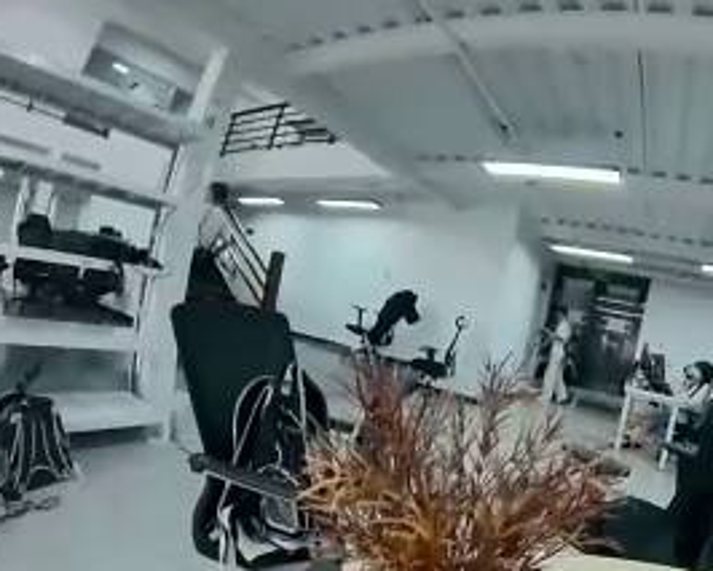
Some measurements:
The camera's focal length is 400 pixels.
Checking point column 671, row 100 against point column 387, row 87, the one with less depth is point column 671, row 100.
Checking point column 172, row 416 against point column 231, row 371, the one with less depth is point column 231, row 371.
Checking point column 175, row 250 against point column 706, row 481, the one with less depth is point column 706, row 481.
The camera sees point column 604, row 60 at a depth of 2.15 meters.
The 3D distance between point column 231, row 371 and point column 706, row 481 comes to 1.28 meters.
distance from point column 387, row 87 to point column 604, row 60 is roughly 1.86 meters
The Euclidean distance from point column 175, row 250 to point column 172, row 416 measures 1.08 meters.
